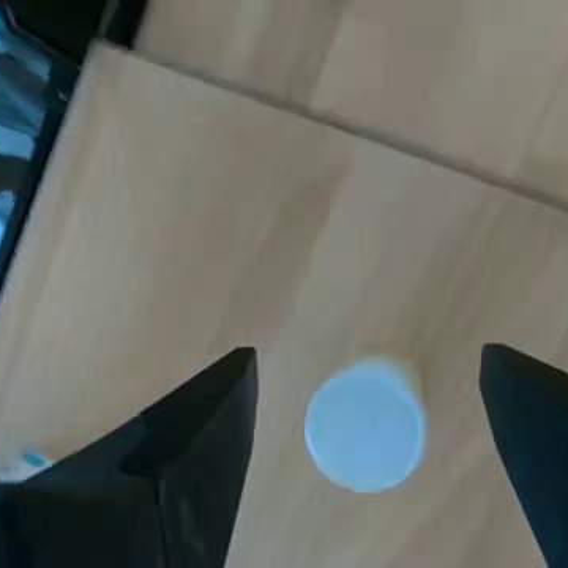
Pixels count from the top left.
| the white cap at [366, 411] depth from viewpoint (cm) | 10.9 |
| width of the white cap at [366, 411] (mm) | 26 |
